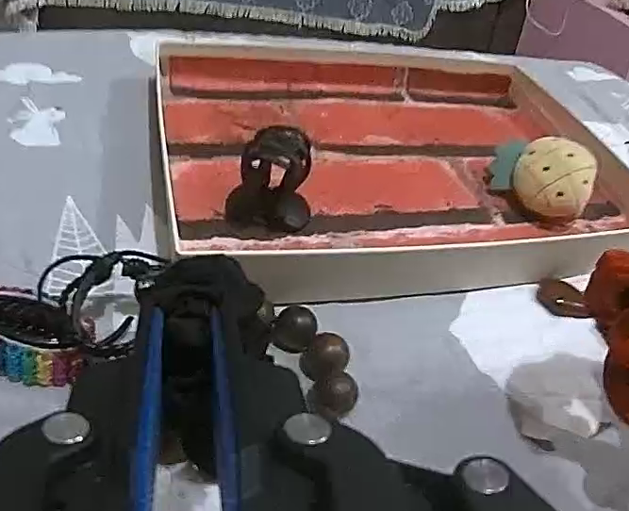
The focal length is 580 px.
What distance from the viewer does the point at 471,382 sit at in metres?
0.264

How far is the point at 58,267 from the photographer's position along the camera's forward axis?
0.863 feet

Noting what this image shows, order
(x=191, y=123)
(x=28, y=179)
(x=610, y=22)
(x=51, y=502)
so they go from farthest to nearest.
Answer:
(x=610, y=22), (x=191, y=123), (x=28, y=179), (x=51, y=502)

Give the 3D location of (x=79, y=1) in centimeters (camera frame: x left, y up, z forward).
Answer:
(58.7, 64.8, 129.2)

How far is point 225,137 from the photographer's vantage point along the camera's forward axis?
0.379 metres

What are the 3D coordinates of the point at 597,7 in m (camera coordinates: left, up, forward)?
(-0.954, 0.731, 1.590)

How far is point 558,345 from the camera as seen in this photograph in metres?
0.291

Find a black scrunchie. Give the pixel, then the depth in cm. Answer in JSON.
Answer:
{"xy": [207, 281], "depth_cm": 13.4}

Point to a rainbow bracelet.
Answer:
(13, 349)

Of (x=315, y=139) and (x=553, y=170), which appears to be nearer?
(x=553, y=170)

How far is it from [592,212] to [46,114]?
39.9 centimetres

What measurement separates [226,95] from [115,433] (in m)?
0.378

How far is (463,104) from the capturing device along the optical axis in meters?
0.491

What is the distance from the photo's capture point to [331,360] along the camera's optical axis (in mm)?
244

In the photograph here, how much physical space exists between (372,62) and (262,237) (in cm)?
22.8

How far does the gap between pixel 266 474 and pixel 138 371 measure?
0.033 m

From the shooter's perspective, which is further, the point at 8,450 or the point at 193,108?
the point at 193,108

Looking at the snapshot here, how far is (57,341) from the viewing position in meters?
0.211

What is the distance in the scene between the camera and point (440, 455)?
0.753 feet
